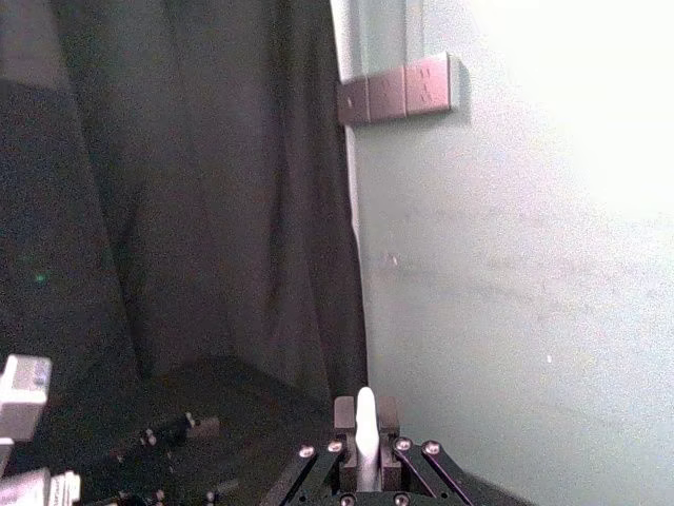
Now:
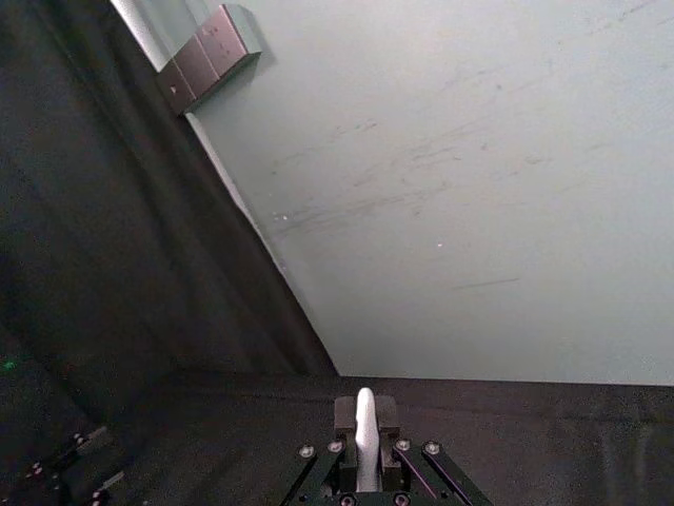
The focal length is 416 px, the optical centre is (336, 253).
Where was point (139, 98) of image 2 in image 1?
[314, 96]
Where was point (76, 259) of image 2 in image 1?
[195, 217]
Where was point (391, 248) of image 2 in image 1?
[493, 337]
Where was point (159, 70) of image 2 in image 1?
[343, 79]
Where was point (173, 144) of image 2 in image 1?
[323, 149]
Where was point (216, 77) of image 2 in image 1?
[402, 110]
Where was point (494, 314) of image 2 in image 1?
[571, 447]
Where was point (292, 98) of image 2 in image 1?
[465, 161]
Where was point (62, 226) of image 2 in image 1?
[198, 182]
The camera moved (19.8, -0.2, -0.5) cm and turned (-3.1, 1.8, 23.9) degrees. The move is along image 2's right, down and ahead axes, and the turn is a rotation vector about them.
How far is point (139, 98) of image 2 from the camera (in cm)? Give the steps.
Match in image 1: (314, 96)
Lens distortion: small
Without the rotation = (314, 96) rotated by (3.1, -1.8, -23.9) degrees = (233, 95)
Parallax in x = 233 − 139 = 94 px
Pixels from centre = 233 − 336 = -103 px
Depth = (focal length × move right − pixels from centre × move ahead) / parallax = (416 × 19.8 − (-103) × (-0.5)) / 94 = (8236.8 − 51.5) / 94 = 8185.3 / 94 = 87.1 cm
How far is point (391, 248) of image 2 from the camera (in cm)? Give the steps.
Match in image 1: (493, 337)
Lens distortion: small
Without the rotation = (493, 337) rotated by (3.1, -1.8, -23.9) degrees = (493, 247)
Parallax in x = 493 − 391 = 102 px
Pixels from centre = 493 − 336 = 157 px
Depth = (focal length × move right − pixels from centre × move ahead) / parallax = (416 × 19.8 − 157 × (-0.5)) / 102 = (8236.8 − (-78.5)) / 102 = 8315.3 / 102 = 81.5 cm
